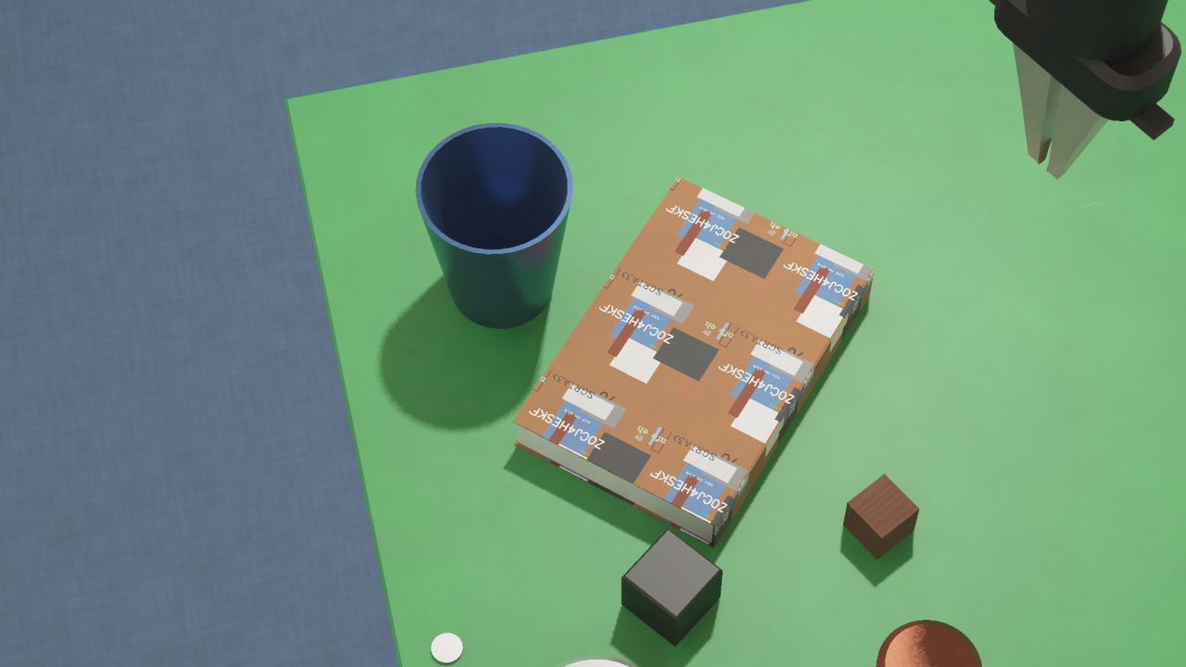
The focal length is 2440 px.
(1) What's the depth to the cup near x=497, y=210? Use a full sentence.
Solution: From the lens, the cup near x=497, y=210 is about 147 cm away.
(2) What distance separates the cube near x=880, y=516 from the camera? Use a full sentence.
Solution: The estimated depth of the cube near x=880, y=516 from the camera is 137 cm.
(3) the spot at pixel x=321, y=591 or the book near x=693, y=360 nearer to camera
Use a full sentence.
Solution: Of the spot at pixel x=321, y=591 and the book near x=693, y=360, the shallower in depth is the book near x=693, y=360.
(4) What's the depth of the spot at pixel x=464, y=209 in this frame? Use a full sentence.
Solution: The spot at pixel x=464, y=209 appears at a camera distance of 146 cm.
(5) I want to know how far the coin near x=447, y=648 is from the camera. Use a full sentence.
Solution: Measured from the camera, the coin near x=447, y=648 is 136 cm away.
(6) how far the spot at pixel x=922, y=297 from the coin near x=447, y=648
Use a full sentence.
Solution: A string stretched from the spot at pixel x=922, y=297 to the coin near x=447, y=648 would measure 36 cm.
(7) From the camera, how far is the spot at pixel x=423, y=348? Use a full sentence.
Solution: The spot at pixel x=423, y=348 lies at roughly 146 cm from the camera.
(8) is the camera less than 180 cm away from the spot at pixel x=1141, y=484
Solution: yes
